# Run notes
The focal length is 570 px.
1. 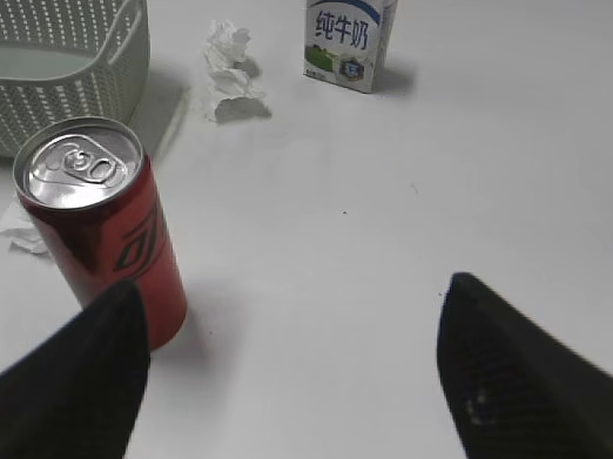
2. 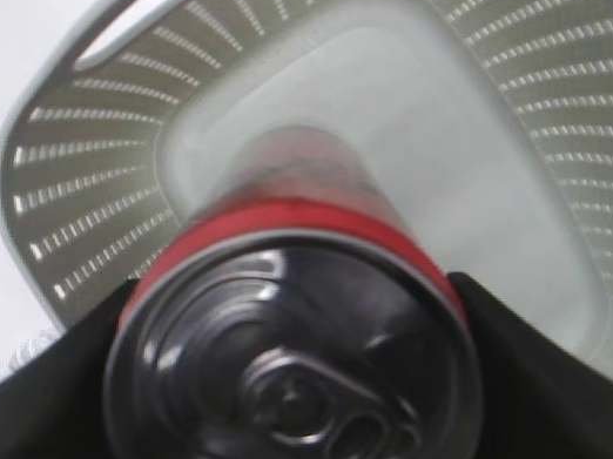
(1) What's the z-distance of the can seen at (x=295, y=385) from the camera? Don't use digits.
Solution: eight centimetres
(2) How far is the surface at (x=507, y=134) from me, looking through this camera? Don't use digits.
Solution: twenty-one centimetres
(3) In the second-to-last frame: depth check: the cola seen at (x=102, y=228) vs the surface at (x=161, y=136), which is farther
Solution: the surface at (x=161, y=136)
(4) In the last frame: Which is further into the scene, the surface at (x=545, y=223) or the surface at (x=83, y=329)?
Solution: the surface at (x=545, y=223)
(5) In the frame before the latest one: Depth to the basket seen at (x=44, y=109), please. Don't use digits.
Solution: thirty-seven centimetres
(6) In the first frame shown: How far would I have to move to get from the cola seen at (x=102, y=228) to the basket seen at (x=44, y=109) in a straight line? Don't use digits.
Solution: sixteen centimetres
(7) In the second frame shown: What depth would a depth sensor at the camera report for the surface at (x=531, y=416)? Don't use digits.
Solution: eight centimetres
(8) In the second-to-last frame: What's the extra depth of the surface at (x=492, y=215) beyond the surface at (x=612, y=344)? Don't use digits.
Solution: six centimetres
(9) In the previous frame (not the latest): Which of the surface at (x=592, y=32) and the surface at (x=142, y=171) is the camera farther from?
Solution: the surface at (x=592, y=32)
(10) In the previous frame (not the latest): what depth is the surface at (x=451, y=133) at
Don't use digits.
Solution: forty-six centimetres
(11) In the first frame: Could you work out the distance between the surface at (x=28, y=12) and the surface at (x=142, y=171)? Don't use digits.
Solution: thirty-three centimetres
